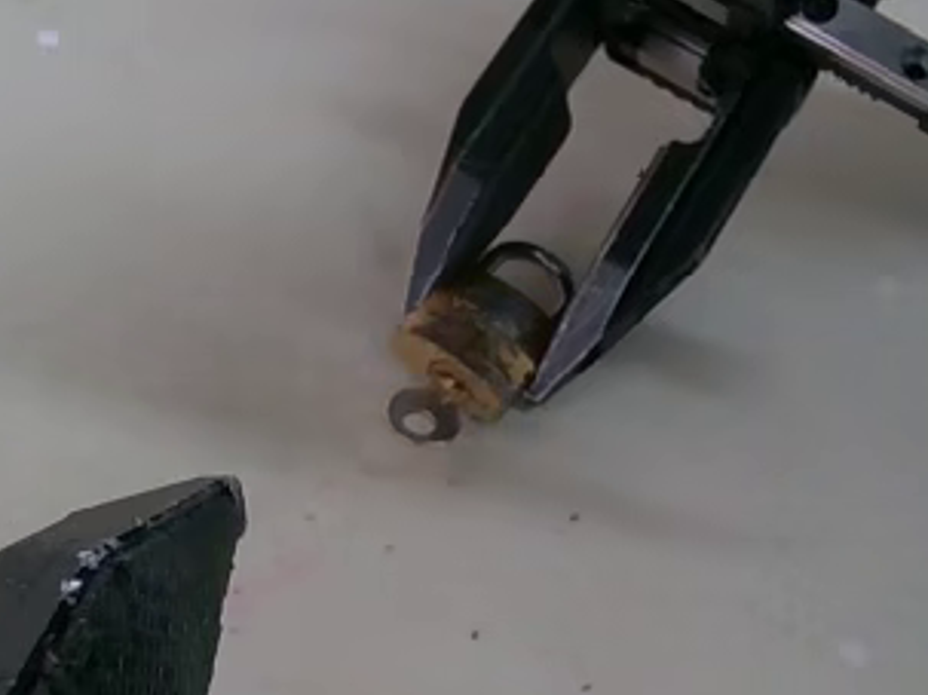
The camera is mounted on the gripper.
Q: If I'm looking through this camera, how far away is the brass padlock? Give it in inches. Say it as you would aloud.
A: Eight inches.
Q: What's the brass padlock's width? Give it in inches. Say it as you would aloud.
A: One inch.
